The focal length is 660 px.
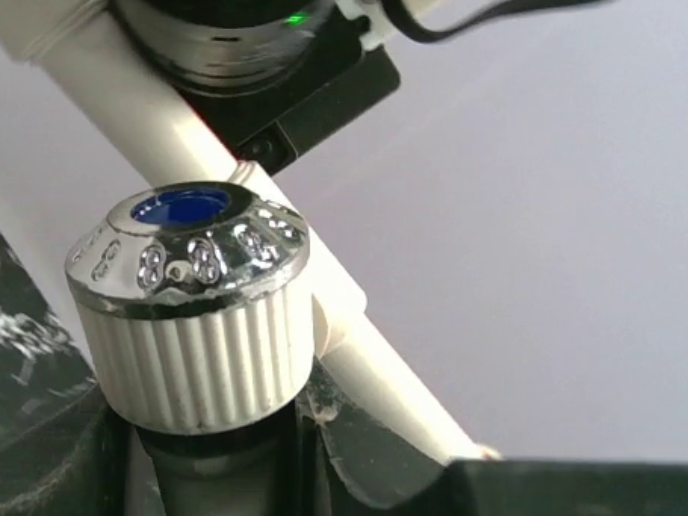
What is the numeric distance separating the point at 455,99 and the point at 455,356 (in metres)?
0.260

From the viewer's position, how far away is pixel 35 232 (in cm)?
74.5

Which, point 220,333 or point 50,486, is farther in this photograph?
point 220,333

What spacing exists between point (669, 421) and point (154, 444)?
0.687 meters

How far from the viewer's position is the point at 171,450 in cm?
9.8

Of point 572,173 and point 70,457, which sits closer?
point 70,457

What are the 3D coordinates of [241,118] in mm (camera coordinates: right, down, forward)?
(-35, -46, 217)

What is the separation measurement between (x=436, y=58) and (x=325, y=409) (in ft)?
2.037

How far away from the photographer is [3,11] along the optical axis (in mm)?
161

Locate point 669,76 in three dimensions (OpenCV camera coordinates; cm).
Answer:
(29.4, -16.6, 65.2)

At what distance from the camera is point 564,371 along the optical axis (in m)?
0.688

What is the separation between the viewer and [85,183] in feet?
2.403

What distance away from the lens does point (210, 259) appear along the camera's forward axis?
0.294 feet

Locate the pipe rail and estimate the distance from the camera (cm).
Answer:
[106, 56], 17.2 cm

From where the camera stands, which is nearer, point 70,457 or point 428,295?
point 70,457

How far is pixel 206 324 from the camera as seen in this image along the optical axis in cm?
8.5

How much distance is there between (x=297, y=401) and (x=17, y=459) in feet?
0.143

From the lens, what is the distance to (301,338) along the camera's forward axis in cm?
9.9
